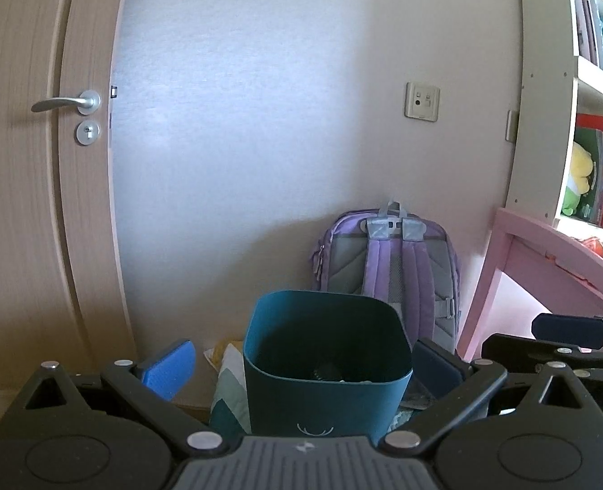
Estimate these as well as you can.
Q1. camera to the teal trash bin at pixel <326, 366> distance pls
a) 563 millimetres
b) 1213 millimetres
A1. a

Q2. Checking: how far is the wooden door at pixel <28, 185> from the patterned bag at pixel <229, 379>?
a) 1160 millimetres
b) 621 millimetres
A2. b

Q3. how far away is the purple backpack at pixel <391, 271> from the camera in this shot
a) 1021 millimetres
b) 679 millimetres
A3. b

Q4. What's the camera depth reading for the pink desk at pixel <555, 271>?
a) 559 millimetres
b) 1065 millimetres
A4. a

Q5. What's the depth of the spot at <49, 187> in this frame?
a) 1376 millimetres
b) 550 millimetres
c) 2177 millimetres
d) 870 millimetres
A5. b

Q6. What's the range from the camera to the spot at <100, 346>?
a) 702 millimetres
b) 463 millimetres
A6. a

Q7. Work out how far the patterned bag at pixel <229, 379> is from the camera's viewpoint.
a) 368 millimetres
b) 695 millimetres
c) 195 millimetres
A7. b

